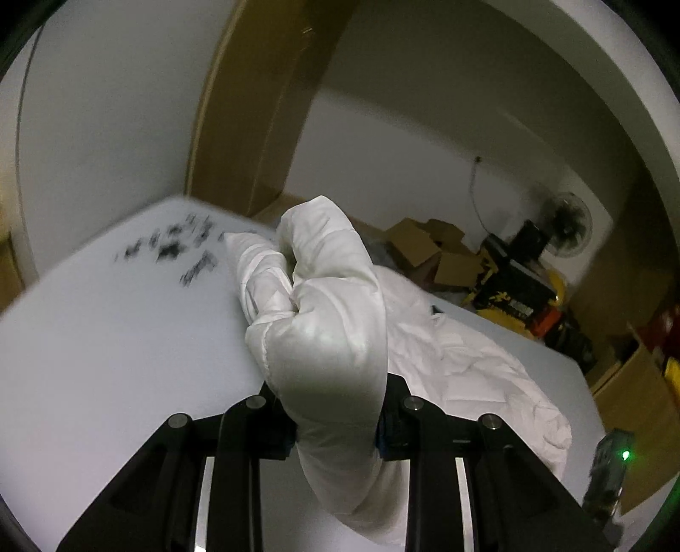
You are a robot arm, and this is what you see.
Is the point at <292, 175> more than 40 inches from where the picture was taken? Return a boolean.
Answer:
True
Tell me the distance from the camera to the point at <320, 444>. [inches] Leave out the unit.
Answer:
3.2
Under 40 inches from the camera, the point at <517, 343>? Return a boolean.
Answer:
True
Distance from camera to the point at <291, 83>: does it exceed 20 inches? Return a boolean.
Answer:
True
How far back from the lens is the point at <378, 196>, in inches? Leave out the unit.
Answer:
64.7
